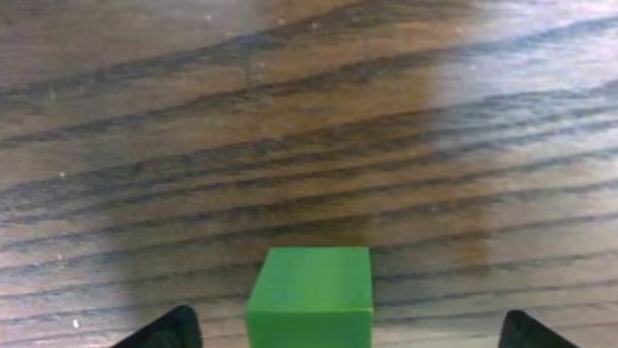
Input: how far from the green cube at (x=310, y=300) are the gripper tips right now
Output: Roughly 21 mm.
